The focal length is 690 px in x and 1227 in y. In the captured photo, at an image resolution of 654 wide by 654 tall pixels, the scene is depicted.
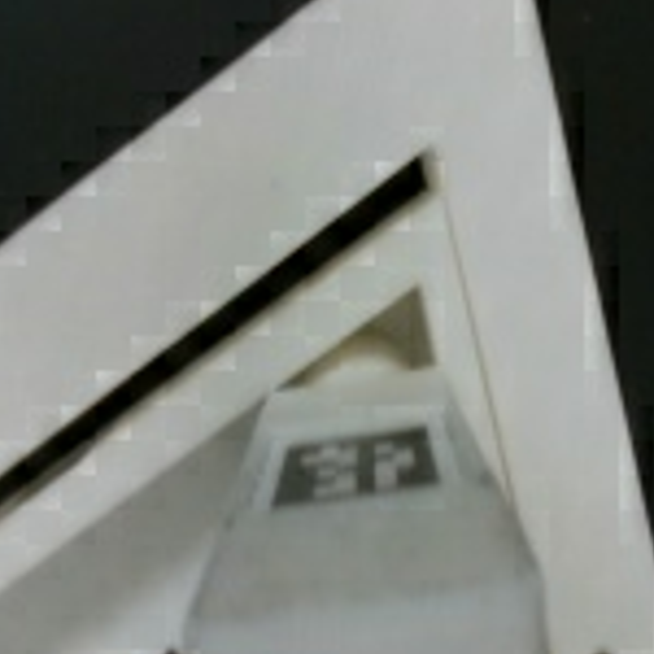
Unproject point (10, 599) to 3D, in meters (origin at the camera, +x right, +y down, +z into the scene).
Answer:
(-0.070, 0.034, 0.154)

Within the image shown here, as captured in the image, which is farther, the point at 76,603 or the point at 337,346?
the point at 76,603

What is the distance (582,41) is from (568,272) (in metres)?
0.038

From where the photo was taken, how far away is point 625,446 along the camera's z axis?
0.395 ft

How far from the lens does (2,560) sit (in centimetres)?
12.6

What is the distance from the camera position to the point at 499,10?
116 millimetres

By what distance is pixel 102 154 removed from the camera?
0.148 meters

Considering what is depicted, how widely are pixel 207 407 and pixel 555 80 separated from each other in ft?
0.264

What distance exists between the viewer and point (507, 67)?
0.382ft

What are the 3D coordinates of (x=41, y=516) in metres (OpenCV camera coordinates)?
(-0.051, 0.019, 0.124)

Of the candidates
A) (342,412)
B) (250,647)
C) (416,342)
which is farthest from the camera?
(416,342)

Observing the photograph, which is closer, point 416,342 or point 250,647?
point 250,647

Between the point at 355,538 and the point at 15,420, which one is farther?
the point at 15,420

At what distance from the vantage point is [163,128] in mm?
119

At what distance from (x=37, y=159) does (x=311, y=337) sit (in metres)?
0.068

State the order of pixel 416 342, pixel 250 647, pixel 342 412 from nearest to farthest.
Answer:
pixel 250 647
pixel 342 412
pixel 416 342

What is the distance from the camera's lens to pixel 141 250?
0.120 meters

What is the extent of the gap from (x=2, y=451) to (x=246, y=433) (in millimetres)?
48

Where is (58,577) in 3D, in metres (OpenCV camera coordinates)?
(-0.059, 0.031, 0.153)

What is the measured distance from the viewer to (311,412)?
113 mm

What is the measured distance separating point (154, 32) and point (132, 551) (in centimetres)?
6.3

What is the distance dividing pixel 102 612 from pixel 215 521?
0.028 m

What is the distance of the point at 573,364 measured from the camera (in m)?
0.119
